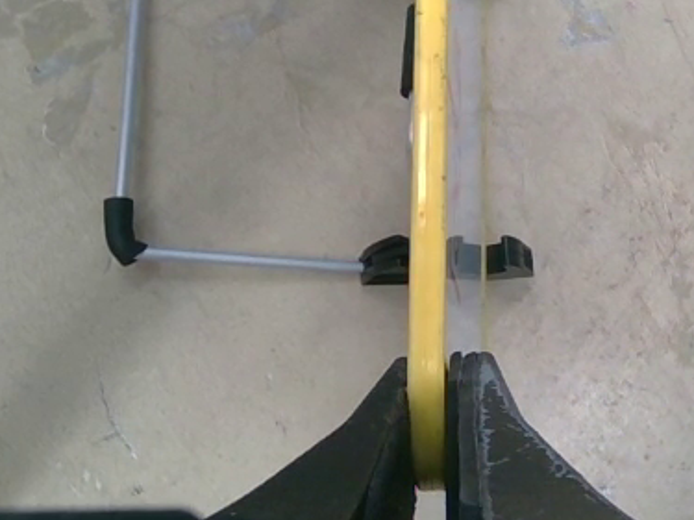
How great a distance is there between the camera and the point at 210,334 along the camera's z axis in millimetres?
329

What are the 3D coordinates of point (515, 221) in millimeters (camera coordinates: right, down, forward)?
(78, -18, 358)

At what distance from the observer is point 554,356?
347mm

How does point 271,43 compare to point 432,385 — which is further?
point 271,43

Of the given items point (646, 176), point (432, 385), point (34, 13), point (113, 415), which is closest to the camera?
point (432, 385)

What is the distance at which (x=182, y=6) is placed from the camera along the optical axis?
1.169ft

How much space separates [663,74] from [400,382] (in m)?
0.325

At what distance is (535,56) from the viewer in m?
0.378

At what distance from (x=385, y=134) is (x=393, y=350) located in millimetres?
96

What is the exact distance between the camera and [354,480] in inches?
3.50

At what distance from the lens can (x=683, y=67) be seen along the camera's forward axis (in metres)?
0.390

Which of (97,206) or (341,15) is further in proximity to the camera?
(341,15)

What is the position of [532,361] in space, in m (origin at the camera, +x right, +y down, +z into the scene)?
(0.082, 0.045, 0.345)

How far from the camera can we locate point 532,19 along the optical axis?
15.04 inches

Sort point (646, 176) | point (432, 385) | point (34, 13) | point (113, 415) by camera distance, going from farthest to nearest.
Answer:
point (646, 176)
point (34, 13)
point (113, 415)
point (432, 385)

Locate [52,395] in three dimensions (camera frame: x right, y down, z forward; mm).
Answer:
(-106, 49, 317)

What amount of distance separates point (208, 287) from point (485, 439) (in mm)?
244

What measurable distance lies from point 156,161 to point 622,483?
242mm

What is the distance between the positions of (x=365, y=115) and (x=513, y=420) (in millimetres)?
266

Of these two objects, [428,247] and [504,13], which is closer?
[428,247]

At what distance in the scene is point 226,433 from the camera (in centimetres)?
32.2

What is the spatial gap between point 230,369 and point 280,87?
12.2cm

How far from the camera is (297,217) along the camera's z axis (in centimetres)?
34.4
